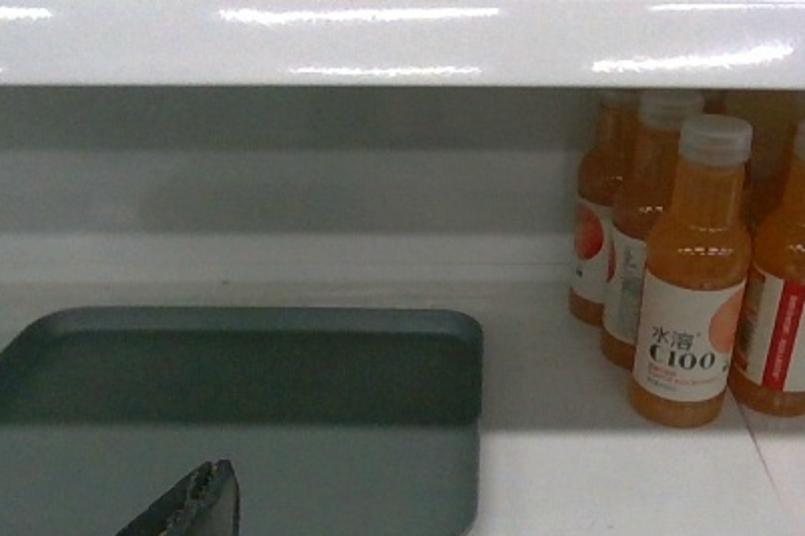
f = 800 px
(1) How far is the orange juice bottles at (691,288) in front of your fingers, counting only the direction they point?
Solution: 13.4 in
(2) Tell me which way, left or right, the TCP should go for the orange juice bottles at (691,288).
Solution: Right
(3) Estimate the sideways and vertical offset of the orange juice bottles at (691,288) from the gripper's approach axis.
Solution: Right by 4.2 in, down by 6.4 in
